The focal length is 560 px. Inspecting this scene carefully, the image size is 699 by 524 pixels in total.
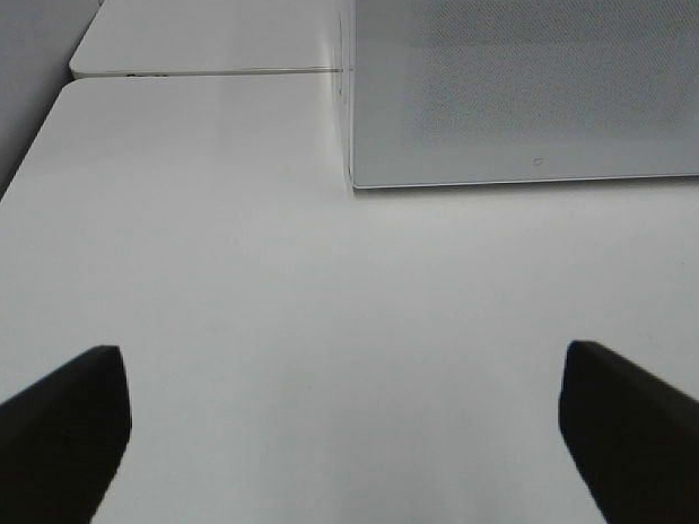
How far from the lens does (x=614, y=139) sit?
1.392ft

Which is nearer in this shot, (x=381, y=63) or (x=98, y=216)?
(x=381, y=63)

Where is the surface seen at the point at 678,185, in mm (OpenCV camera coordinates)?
(267, -62, 456)

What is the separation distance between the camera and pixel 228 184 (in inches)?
18.99

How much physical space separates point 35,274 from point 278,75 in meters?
0.31

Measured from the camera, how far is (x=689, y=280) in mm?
394

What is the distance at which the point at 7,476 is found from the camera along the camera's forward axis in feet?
0.27

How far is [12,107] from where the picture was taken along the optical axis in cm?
54.4

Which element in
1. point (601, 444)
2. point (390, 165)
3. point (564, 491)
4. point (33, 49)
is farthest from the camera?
point (33, 49)

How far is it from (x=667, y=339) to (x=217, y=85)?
1.549ft

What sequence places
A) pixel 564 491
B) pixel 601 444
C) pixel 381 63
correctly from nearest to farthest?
pixel 601 444 → pixel 564 491 → pixel 381 63

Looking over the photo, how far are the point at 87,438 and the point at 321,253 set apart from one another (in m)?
0.33

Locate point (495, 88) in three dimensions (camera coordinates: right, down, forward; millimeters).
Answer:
(102, -122, 388)

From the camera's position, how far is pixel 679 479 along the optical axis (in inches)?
3.37

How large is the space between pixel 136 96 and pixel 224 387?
36.4cm

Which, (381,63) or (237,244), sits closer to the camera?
(381,63)

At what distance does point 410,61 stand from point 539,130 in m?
0.12

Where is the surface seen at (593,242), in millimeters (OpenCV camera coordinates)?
(183, -15, 421)

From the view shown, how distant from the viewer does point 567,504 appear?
30.4cm

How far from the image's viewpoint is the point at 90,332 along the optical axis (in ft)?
1.27

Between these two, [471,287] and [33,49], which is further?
[33,49]

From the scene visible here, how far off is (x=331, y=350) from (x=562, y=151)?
0.776ft

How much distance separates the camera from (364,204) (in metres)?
0.46
